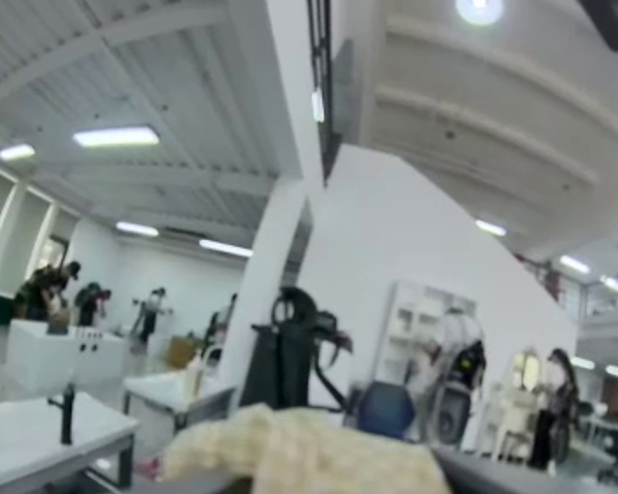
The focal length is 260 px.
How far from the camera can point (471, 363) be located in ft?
5.301

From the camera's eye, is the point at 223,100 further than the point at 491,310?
No

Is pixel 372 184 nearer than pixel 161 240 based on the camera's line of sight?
Yes

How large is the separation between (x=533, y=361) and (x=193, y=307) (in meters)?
5.621

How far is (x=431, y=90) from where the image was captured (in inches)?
187.33

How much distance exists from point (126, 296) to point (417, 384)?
5.710 meters

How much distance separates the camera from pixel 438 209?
323.5 centimetres

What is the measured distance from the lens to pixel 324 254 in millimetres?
3113

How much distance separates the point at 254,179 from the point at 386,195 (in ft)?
5.228

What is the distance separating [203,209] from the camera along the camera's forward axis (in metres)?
4.528

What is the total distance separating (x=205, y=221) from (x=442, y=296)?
418.9cm

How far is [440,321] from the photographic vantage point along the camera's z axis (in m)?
1.914

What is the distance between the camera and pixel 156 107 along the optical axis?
2.278 metres

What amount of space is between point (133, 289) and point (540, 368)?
7209 mm

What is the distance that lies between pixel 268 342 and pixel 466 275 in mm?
2547

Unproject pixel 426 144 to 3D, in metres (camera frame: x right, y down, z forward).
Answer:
(2.601, -2.502, 5.851)

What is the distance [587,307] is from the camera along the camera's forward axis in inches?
158.73

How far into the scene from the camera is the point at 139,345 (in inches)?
191.99

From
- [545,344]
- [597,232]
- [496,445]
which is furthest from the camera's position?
[597,232]

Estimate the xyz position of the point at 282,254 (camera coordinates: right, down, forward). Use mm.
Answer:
(-229, 65, 2347)

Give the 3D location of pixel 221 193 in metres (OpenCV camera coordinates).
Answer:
(-1.218, -0.766, 3.811)

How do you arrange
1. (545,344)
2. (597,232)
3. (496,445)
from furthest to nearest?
1. (597,232)
2. (545,344)
3. (496,445)
